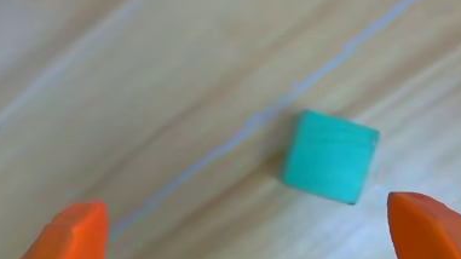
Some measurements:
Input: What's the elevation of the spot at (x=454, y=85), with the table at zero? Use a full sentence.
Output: Relative to the table, the height of the spot at (x=454, y=85) is 0mm.
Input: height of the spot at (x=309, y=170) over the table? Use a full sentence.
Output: The spot at (x=309, y=170) is 40mm above the table.
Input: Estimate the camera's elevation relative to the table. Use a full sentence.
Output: The camera is 287mm above the table.
